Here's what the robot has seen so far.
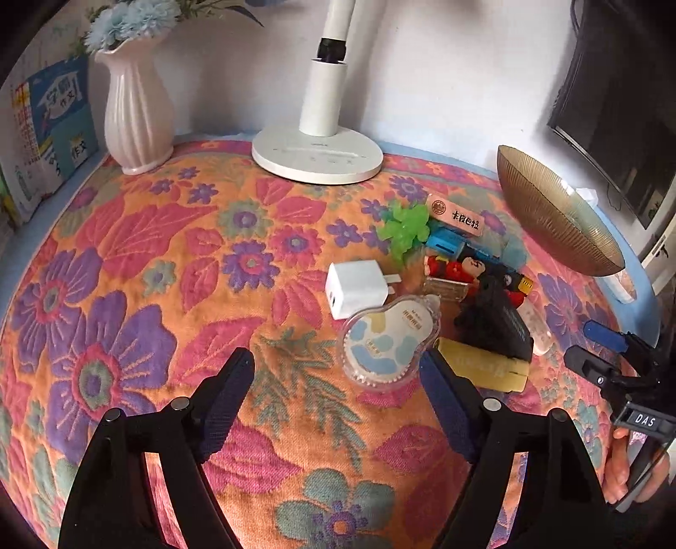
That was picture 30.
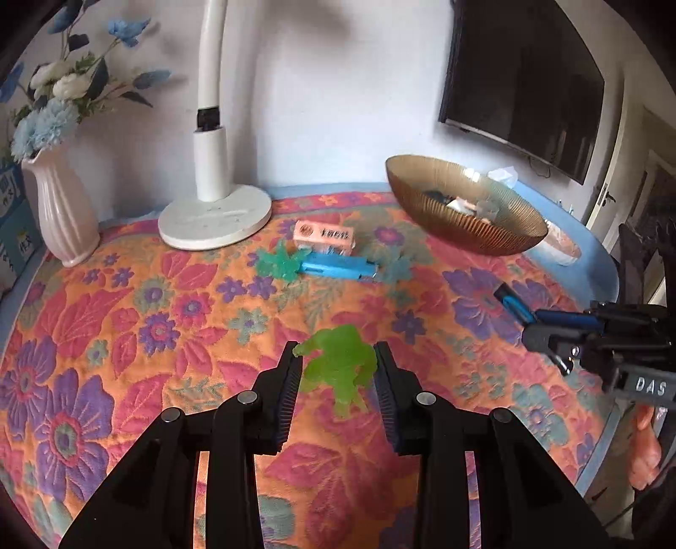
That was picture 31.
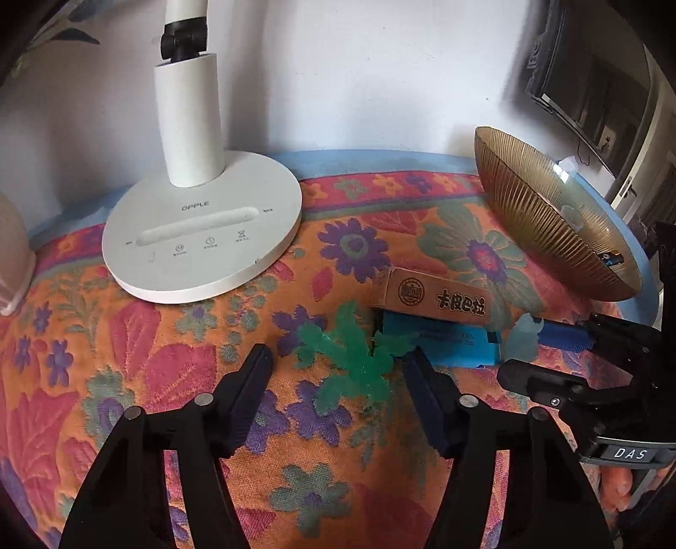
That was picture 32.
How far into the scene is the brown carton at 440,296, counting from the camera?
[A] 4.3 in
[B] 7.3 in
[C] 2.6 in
A
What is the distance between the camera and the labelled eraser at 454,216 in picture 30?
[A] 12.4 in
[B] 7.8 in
B
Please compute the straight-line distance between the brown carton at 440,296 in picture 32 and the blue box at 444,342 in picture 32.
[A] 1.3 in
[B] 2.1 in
A
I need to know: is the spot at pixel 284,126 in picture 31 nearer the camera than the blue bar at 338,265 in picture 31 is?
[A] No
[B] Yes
A
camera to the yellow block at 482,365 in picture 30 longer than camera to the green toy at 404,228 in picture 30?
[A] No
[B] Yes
A
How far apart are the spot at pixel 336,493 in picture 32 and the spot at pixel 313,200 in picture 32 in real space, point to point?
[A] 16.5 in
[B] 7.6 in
B
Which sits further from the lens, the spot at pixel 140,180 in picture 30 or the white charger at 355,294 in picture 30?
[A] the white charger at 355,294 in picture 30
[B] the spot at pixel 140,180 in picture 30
B
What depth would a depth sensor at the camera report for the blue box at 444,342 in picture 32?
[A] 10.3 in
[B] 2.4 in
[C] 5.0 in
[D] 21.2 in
C
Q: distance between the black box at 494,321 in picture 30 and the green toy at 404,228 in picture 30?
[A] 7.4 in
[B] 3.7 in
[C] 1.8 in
B
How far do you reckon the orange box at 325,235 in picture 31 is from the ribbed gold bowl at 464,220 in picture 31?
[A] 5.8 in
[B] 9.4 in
A
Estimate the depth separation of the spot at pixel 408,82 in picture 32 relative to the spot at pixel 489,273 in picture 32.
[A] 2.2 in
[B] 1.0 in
A
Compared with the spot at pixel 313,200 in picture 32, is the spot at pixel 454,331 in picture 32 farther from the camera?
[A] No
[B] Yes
A
